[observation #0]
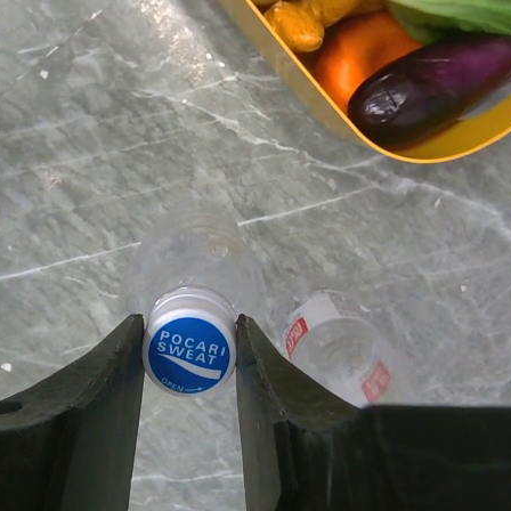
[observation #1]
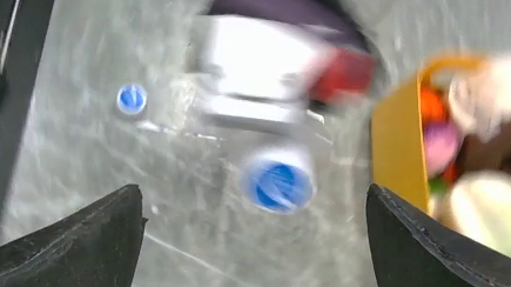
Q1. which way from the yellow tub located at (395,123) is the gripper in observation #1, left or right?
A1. left

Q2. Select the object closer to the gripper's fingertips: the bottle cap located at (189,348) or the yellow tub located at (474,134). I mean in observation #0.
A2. bottle cap

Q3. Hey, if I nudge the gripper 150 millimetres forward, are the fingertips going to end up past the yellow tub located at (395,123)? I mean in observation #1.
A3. No

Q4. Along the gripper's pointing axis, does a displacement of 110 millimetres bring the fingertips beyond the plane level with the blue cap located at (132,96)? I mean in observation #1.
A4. No

